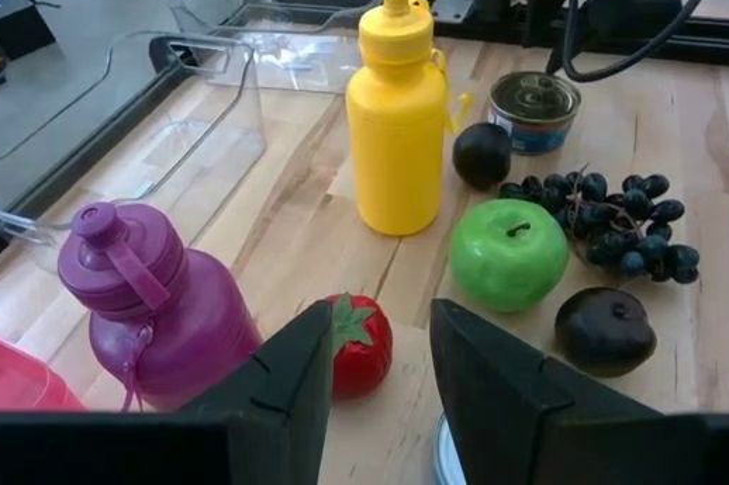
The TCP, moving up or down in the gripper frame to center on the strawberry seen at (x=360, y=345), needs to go 0.100 m down.
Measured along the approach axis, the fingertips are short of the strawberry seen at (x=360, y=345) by 0.139 m.
